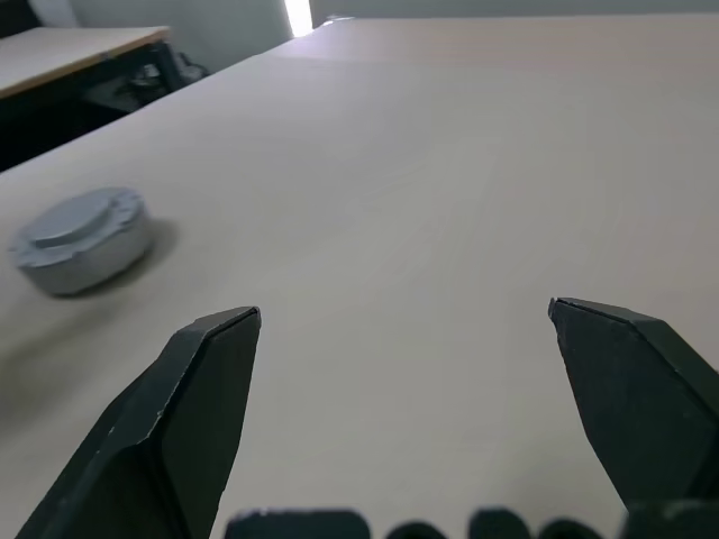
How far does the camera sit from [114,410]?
0.063 metres

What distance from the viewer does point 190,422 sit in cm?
6.6

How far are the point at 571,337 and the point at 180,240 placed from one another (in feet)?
1.033

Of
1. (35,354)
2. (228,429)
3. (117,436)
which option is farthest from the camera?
(35,354)

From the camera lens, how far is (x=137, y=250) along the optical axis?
1.070ft

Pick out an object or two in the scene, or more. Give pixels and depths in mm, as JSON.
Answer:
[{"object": "housing", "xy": [82, 240], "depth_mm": 306}]

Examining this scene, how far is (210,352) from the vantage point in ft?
0.242

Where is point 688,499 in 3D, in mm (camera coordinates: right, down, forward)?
(48, 34, 62)

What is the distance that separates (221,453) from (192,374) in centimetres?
1.8

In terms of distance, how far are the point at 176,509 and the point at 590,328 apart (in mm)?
80

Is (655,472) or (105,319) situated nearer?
(655,472)

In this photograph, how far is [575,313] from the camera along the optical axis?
94 millimetres

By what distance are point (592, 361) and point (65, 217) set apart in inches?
13.92

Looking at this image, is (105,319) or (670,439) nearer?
(670,439)

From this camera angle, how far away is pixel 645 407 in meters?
0.071

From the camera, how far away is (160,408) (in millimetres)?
61

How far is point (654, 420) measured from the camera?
69 millimetres

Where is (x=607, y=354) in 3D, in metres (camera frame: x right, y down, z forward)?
(0.047, 0.017, 0.082)
